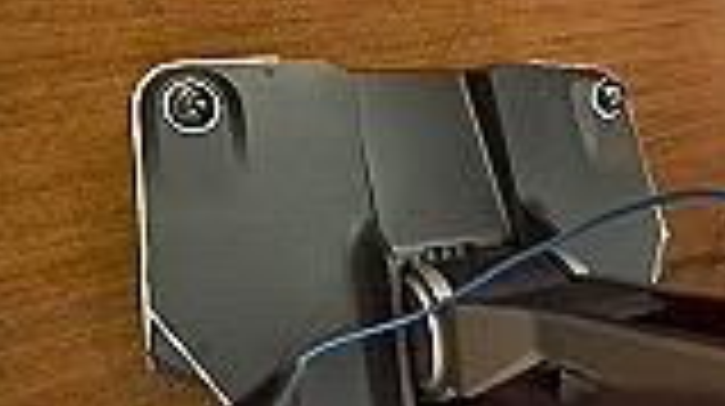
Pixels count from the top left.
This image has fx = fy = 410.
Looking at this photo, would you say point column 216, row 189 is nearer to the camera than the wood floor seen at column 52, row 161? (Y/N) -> Y
